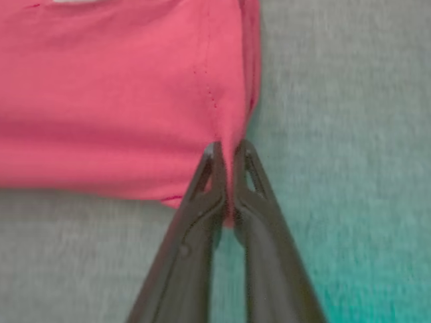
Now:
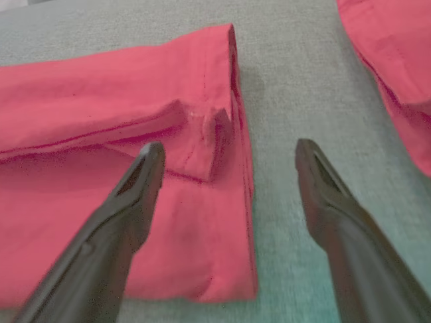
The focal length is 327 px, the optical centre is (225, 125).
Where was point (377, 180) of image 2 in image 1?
out of view
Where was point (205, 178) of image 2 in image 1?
moved
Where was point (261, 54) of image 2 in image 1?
out of view
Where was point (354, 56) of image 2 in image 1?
out of view
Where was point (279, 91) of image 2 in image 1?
out of view
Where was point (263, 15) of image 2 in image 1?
out of view
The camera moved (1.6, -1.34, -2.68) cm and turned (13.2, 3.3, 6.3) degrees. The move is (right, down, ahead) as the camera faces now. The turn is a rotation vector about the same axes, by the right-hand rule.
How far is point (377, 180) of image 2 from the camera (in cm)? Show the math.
Same point in image 1: out of view, so can't triangulate
Depth by eye ≈ 13.8 cm
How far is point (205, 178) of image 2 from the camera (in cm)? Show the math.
Same point in image 1: it moved, so can't triangulate
Depth by eye ≈ 13.0 cm
